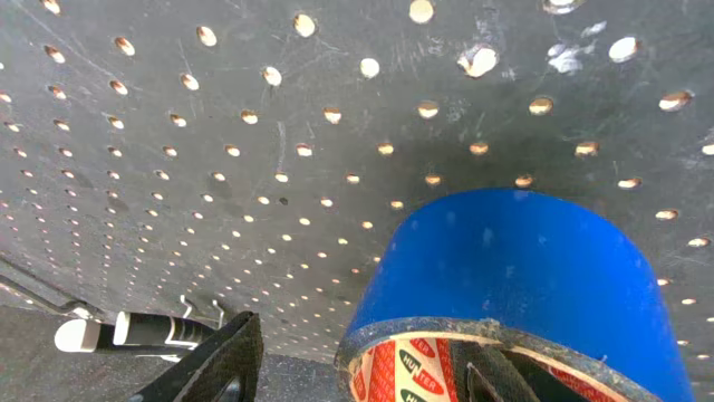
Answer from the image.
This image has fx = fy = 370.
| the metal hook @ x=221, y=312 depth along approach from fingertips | 125 mm |
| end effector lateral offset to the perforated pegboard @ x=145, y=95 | left: 64 mm |
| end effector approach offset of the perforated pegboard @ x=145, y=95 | 37 mm |
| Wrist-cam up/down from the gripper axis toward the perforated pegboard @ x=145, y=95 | up |
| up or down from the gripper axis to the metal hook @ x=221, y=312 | down |
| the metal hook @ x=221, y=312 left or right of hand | left |
